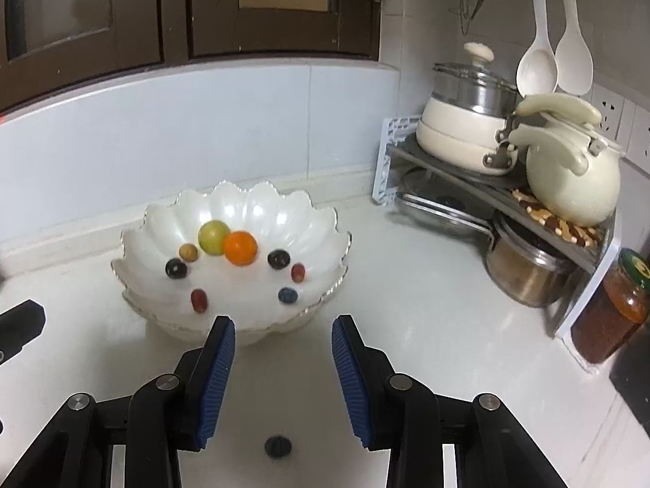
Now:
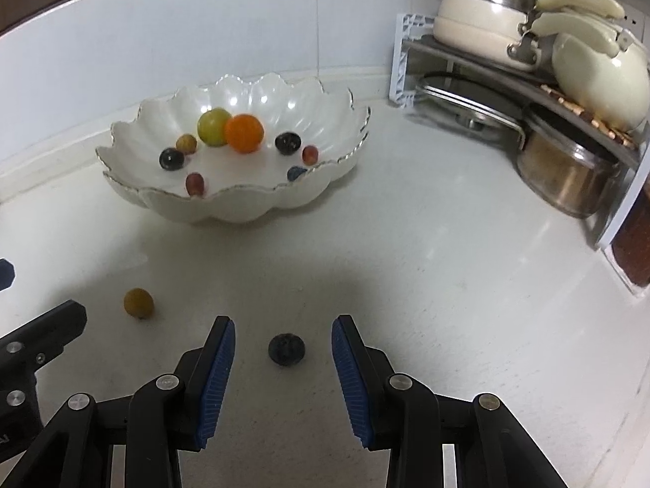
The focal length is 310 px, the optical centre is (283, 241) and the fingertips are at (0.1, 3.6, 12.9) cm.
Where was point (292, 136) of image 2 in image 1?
[283, 254]
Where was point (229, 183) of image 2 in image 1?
[229, 298]
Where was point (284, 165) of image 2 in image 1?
[275, 280]
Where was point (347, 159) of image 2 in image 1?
[330, 293]
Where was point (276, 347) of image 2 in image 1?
[270, 447]
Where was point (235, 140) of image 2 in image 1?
[233, 256]
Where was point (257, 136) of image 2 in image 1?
[252, 254]
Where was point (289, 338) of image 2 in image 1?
[280, 440]
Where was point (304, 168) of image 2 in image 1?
[293, 289]
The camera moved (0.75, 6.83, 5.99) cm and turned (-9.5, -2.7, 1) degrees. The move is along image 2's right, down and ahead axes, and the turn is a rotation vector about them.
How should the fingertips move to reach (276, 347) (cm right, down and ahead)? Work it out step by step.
Match in image 1: (270, 447)
Lens distortion: too large to triangulate
Estimated depth: about 18.3 cm
Right of the camera: about -0.4 cm
Down from the camera: about 6.6 cm
Offset = (right, down, depth) - fingertips = (-0.4, 6.6, 18.3) - (0.1, 3.6, 12.9) = (-0.5, 3.0, 5.4) cm
Between the fingers? no
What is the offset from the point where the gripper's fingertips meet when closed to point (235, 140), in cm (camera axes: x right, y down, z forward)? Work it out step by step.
Match in image 1: (233, 256)
Lens distortion: too large to triangulate
Estimated depth: about 33.5 cm
Right of the camera: about -5.5 cm
Down from the camera: about -11.4 cm
Offset = (right, down, depth) - fingertips = (-5.5, -11.4, 33.5) - (0.1, 3.6, 12.9) = (-5.6, -15.0, 20.6) cm
Between the fingers? no
